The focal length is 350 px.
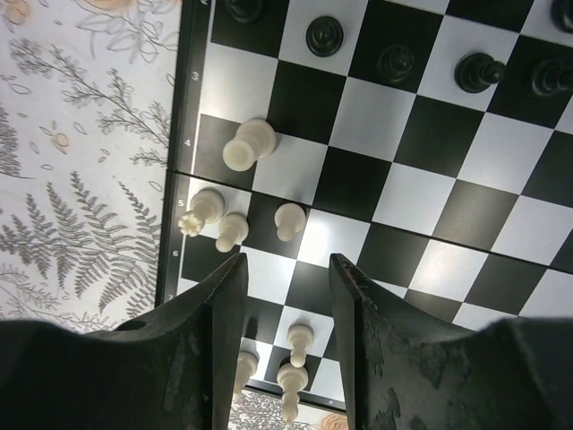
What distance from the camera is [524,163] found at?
0.160 metres

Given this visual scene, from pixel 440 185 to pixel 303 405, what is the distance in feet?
0.624

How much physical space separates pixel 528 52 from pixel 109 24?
192 millimetres

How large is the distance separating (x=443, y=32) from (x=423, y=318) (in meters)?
0.123

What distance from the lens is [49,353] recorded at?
1.40 inches

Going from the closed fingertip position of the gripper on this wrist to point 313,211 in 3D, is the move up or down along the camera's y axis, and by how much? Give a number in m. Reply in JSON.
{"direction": "up", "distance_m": 0.023}

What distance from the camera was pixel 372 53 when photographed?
0.149m

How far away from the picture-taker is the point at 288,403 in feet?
0.663

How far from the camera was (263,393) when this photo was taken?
0.773 feet

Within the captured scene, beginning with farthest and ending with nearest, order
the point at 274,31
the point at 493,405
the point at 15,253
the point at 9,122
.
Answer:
the point at 15,253 → the point at 9,122 → the point at 274,31 → the point at 493,405

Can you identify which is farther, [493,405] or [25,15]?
[25,15]

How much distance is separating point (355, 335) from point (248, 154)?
0.076 m

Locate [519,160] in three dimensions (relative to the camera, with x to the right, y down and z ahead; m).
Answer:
(0.106, -0.027, 0.160)

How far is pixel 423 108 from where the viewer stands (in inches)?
6.13

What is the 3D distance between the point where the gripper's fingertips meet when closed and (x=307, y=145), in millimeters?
58

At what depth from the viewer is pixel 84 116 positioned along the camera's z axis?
0.191 meters

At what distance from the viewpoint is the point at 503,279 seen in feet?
0.604

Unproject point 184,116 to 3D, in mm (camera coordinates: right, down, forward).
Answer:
(-51, -50, 169)

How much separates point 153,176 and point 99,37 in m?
0.074

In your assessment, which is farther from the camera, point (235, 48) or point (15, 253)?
point (15, 253)

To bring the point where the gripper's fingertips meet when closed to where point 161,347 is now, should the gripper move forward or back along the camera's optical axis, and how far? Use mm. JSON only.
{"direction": "back", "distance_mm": 93}

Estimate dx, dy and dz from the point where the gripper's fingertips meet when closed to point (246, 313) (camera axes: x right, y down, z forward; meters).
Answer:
(-0.024, 0.037, 0.062)

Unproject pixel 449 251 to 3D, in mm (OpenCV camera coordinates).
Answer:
(83, 17, 181)

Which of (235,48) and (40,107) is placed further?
(40,107)

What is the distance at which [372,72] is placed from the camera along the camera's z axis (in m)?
0.152

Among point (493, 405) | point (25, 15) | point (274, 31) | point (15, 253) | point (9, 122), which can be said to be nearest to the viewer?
point (493, 405)

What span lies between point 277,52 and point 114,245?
6.12 inches
